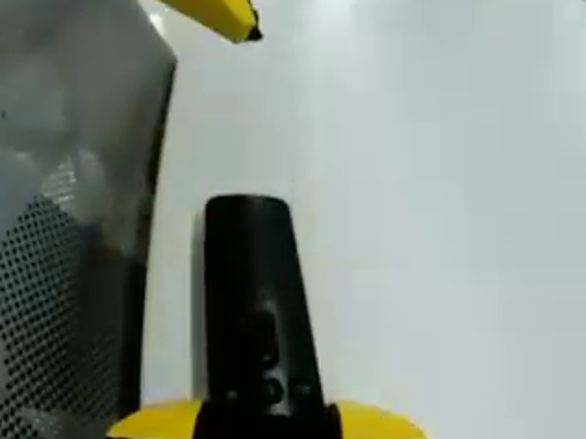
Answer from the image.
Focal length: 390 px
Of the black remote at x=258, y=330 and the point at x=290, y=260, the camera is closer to the black remote at x=258, y=330.
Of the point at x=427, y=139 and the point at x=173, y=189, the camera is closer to the point at x=173, y=189.
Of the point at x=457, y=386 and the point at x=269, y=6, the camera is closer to the point at x=457, y=386.
